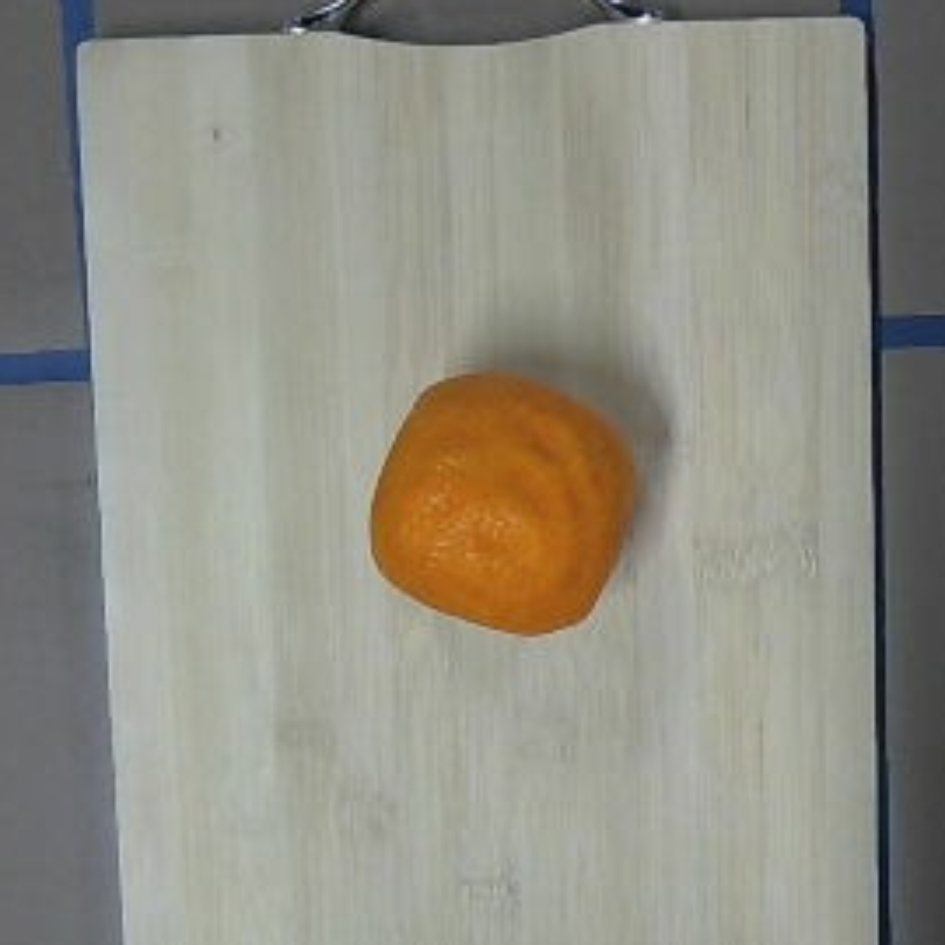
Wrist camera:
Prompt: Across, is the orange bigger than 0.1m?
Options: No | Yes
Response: No

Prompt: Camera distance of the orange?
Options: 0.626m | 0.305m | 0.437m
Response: 0.437m

